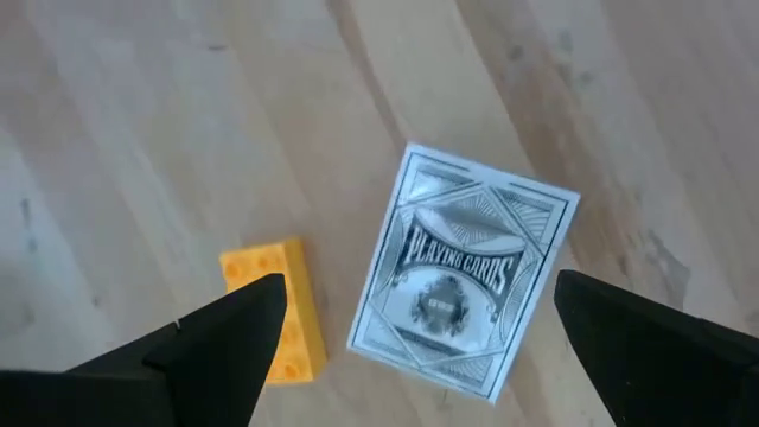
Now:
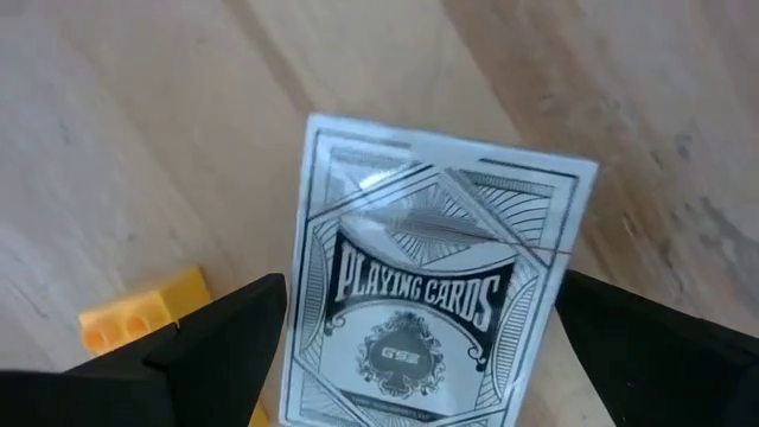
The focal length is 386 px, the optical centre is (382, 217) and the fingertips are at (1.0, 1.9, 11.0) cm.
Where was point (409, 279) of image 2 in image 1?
[455, 254]
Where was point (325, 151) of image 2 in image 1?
[414, 165]
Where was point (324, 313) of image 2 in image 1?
[394, 270]
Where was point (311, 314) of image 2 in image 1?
[386, 270]
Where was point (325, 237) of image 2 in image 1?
[405, 220]
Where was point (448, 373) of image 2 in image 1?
[471, 321]
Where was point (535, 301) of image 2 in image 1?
[533, 278]
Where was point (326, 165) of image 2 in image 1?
[414, 174]
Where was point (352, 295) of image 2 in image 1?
[416, 261]
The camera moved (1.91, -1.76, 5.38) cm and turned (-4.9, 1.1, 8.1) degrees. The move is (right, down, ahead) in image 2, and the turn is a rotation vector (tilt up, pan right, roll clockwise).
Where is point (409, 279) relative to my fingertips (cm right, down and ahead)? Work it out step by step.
Match in image 1: (455, 254)
Lens distortion: small
Corrected for the turn = (455, 254) rotated by (4.9, -1.1, -8.1) degrees = (449, 211)
Parallax in y = 211 − 279 = -68 px
Pixels from centre = 211 − 217 = -6 px
Depth = (focal length × move down − pixels from centre × move ahead) ÷ parallax = (386 × (-1.76) − (-6) × 5.38) ÷ (-68) = (-679.36 − (-32.28)) ÷ (-68) = -647.08 ÷ (-68) = 9.5 cm
Right of the camera = (x − centre x) × depth ÷ focal length = (409 − 382) × 9.5 ÷ 386 = 0.7 cm
Down from the camera = (y − centre y) × depth ÷ focal length = (279 − 217) × 9.5 ÷ 386 = 1.5 cm
From the fingertips = (right, down, depth) − fingertips = (0.7, 1.5, 9.5) − (1.0, 1.9, 11.0) = (-0.3, -0.4, -1.5) cm
Between the fingers? yes
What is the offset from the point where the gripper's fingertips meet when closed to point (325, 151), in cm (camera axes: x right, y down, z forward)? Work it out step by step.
Match in image 1: (414, 165)
Lens distortion: small
Corrected for the turn = (414, 165) rotated by (4.9, -1.1, -8.1) degrees = (397, 128)
Parallax in x = 397 − 325 = 72 px
Pixels from centre = 397 − 382 = 15 px
Depth = (focal length × move right − pixels from centre × move ahead) ÷ parallax = (386 × 1.91 − 15 × 5.38) ÷ 72 = (737.26 − 80.7) ÷ 72 = 656.56 ÷ 72 = 9.1 cm
Right of the camera = (x − centre x) × depth ÷ focal length = (325 − 382) × 9.1 ÷ 386 = -1.3 cm
Down from the camera = (y − centre y) × depth ÷ focal length = (151 − 217) × 9.1 ÷ 386 = -1.6 cm
From the fingertips = (right, down, depth) − fingertips = (-1.3, -1.6, 9.1) − (1.0, 1.9, 11.0) = (-2.3, -3.5, -1.9) cm
Between the fingers? no
